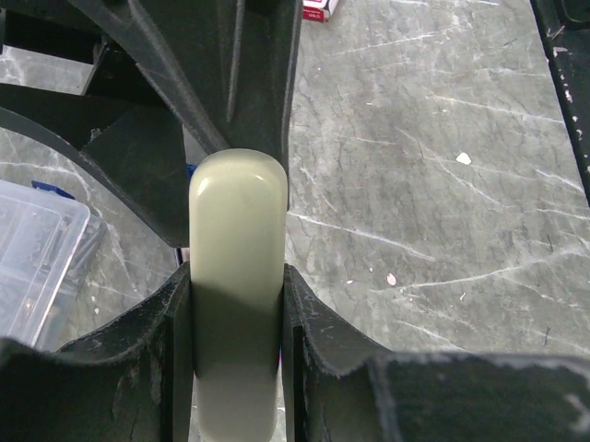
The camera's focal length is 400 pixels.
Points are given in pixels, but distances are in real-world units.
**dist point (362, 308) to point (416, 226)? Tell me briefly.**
Looks like 7.1 cm.

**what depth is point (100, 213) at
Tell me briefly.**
Estimated at 33.0 cm.

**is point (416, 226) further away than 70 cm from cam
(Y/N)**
N

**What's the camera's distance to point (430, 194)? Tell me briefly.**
Around 30.2 cm.

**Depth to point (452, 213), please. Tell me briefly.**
It's roughly 29.5 cm from the lens.

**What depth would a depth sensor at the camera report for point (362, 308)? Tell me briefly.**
It's about 28.2 cm away.

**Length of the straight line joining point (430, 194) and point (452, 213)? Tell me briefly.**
roughly 2.0 cm

